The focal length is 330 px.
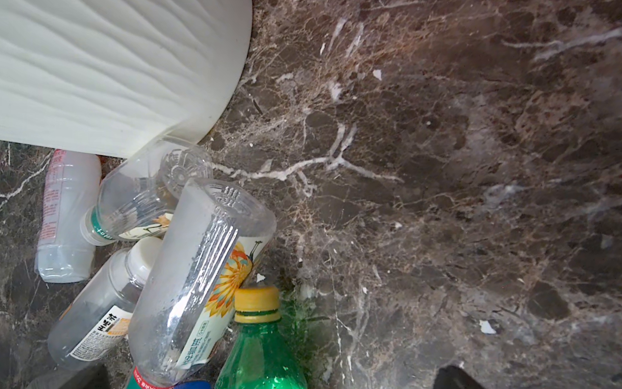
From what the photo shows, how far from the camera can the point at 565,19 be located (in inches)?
7.60

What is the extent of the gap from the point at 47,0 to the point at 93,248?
25.4 cm

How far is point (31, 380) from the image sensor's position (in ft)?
1.285

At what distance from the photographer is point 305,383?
0.210 meters

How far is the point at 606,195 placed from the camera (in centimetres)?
17.9

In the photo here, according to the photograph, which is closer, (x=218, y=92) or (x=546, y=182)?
(x=546, y=182)

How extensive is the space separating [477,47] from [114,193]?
0.279 metres

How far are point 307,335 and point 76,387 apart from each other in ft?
0.584

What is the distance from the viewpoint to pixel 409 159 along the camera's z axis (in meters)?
0.219

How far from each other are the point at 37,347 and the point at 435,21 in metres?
0.563

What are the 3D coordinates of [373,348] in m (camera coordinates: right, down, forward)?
(0.038, 0.092, 0.217)

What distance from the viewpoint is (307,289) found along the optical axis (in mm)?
240

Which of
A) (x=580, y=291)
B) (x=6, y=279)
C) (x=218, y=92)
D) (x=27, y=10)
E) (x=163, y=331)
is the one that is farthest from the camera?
(x=6, y=279)

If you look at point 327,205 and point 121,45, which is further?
point 327,205

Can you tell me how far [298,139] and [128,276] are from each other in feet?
0.574

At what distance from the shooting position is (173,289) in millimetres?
209

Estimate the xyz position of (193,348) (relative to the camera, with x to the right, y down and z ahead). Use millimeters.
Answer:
(-84, 101, 221)

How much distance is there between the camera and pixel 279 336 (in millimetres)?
215

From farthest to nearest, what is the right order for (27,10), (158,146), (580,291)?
(158,146)
(580,291)
(27,10)

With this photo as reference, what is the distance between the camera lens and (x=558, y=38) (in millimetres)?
193

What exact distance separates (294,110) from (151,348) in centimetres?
19.5

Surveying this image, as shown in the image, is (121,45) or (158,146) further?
(158,146)

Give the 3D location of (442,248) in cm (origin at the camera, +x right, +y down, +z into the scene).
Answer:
(7.6, 3.0, 20.6)
